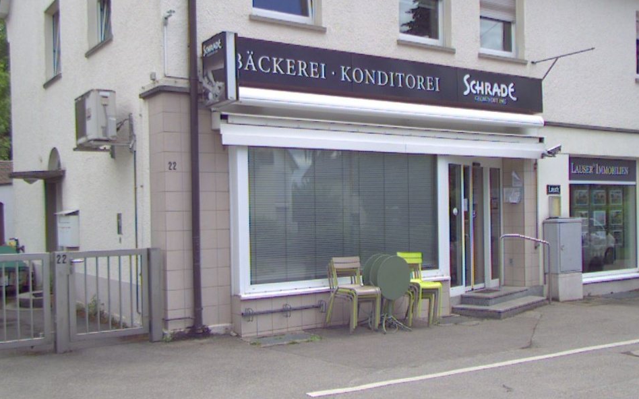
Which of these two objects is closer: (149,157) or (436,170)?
(149,157)

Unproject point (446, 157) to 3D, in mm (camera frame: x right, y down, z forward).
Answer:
(2116, -678, 11368)

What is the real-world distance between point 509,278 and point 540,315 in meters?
2.29

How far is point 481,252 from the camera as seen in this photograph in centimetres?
1240

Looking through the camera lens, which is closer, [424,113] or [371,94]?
[371,94]

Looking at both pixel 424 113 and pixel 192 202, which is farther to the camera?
pixel 424 113

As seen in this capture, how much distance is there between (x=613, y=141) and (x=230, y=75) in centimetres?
967

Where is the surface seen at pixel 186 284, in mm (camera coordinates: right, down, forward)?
(-1746, 1061, 8542)

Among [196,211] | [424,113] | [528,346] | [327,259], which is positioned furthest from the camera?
[424,113]

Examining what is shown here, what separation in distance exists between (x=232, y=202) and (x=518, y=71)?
21.5 feet

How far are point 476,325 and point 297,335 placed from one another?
267cm

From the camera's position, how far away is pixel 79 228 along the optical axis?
11136 millimetres

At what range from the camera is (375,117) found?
10560 mm

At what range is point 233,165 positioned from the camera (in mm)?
8796

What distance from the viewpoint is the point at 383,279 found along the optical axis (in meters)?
9.33

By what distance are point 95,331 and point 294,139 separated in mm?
3623

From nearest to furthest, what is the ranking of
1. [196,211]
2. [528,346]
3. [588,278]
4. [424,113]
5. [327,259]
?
1. [528,346]
2. [196,211]
3. [327,259]
4. [424,113]
5. [588,278]

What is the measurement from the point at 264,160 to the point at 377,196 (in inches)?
83.9

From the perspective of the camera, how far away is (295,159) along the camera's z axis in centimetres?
949

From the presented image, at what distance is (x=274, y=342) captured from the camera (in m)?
8.04

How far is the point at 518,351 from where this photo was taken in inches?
308

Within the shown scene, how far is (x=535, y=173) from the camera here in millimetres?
12949

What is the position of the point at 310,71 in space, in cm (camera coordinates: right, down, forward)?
(-15, -176, 959)
